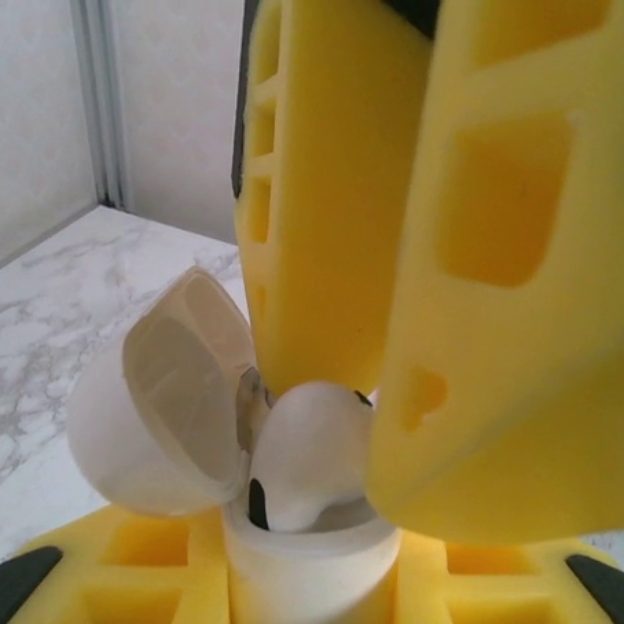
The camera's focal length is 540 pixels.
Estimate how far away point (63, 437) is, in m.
0.459
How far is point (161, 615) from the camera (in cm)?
5.6
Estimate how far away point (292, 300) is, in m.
0.076
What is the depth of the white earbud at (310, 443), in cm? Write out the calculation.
Actual span ≈ 1.7 cm
Endpoints: (301, 531), (317, 382)
Apparent span = √((317 − 301)² + (531 − 382)²) = 150 px
Distance from the camera = focal length × actual span / apparent span = 540 × 1.7 / 150 = 6.1 cm
